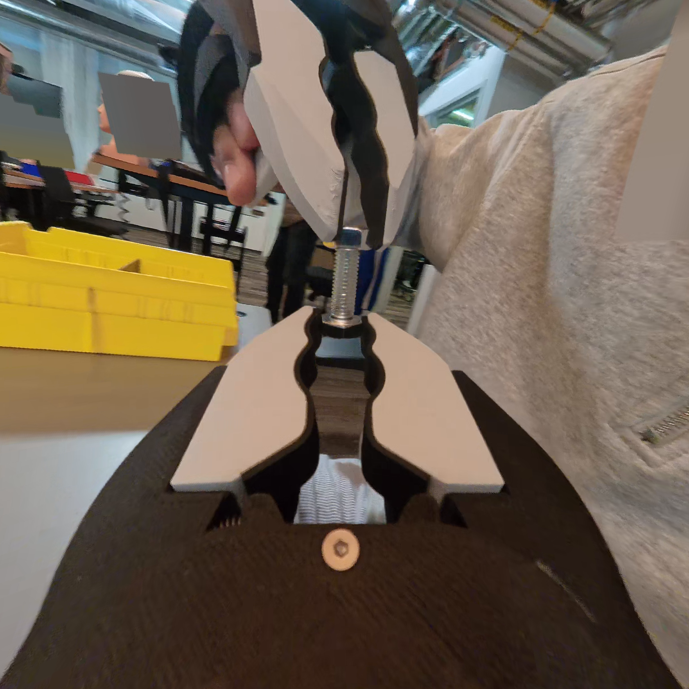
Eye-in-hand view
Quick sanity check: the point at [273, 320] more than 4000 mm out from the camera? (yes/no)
no
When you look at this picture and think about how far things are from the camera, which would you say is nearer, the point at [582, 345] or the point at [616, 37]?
point at [582, 345]
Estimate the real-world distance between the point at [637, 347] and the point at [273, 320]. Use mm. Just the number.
2491
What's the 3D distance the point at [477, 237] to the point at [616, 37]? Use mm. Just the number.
3421
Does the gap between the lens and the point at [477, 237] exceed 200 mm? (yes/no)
yes
